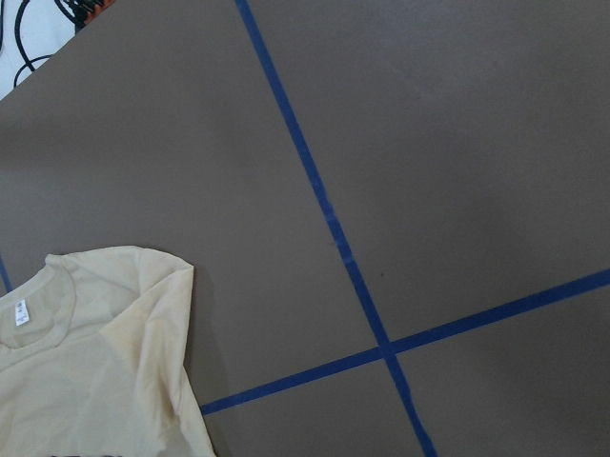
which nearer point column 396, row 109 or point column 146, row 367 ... Point column 396, row 109.
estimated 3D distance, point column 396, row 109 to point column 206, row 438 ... 0.344 metres.
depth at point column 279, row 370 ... 0.390 metres.
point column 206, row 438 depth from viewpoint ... 0.417 metres.
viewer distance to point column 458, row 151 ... 0.325 metres.
